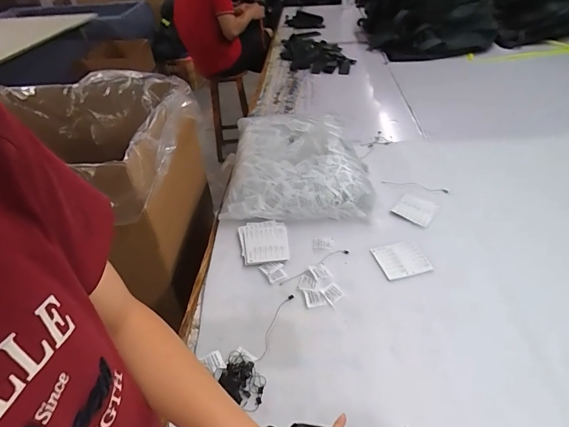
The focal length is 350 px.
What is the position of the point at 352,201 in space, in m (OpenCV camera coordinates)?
(0.159, -0.027, 0.819)

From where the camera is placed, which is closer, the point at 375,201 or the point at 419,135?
the point at 375,201

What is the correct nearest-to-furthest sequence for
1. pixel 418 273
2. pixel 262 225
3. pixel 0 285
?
1. pixel 0 285
2. pixel 418 273
3. pixel 262 225

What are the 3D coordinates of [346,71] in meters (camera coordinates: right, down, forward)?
(0.312, -0.720, 1.762)

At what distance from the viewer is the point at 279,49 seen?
209.2 centimetres

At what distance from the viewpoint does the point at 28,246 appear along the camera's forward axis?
8.07 inches

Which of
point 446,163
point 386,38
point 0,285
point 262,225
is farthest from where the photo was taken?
point 386,38

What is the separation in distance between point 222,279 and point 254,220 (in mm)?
168

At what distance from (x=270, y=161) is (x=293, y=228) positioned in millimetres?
196

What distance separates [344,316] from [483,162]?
702mm

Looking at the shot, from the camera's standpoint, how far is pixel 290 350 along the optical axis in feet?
1.950

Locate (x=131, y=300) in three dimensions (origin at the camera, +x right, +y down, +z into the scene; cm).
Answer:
(-15.6, 8.8, 35.6)

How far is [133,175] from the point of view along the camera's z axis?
75.5 cm

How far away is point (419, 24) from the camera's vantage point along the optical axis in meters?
2.014

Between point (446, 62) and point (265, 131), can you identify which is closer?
point (265, 131)

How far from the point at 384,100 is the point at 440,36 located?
693 mm

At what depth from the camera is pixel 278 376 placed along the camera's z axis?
55.7cm

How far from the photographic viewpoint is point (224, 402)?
35.3cm

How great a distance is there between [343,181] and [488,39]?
2.129 meters

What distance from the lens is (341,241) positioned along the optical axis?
783 millimetres

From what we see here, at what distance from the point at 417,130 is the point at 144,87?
986 millimetres

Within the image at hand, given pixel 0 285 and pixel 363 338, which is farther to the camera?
pixel 363 338

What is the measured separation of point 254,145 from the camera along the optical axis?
0.936 meters
